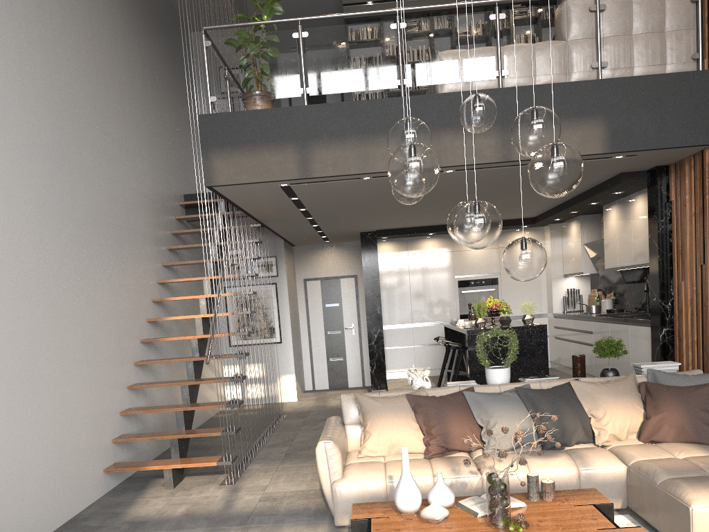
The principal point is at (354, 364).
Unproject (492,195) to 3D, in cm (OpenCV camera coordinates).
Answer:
(157, -192, 690)

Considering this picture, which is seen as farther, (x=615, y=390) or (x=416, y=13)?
(x=416, y=13)

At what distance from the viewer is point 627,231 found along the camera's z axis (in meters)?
7.07

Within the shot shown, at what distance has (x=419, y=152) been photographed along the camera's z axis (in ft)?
8.69

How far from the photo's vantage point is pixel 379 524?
10.8 feet

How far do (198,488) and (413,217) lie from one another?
472 centimetres

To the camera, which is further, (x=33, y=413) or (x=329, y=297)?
(x=329, y=297)

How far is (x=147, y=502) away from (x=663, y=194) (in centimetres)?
558

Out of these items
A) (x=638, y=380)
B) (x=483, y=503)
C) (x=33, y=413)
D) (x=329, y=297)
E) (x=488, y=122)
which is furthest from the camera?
(x=329, y=297)

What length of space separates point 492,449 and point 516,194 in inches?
144

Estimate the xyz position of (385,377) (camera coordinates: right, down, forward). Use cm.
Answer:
(50, 20, 978)

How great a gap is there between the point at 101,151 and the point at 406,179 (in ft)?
14.6

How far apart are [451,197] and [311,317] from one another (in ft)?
15.8

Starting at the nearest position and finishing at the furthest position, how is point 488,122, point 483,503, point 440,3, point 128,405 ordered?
point 488,122
point 483,503
point 128,405
point 440,3

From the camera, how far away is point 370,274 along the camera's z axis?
9.62m

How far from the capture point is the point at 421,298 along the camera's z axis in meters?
9.97

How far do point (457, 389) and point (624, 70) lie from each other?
3062 mm

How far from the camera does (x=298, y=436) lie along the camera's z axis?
7.36 meters

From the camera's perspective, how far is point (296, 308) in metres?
10.9

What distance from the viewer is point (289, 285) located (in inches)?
397

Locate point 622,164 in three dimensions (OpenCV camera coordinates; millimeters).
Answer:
(2492, -1864, 5644)

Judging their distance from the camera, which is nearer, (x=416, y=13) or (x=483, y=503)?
(x=483, y=503)

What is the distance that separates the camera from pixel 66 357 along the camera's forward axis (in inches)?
197
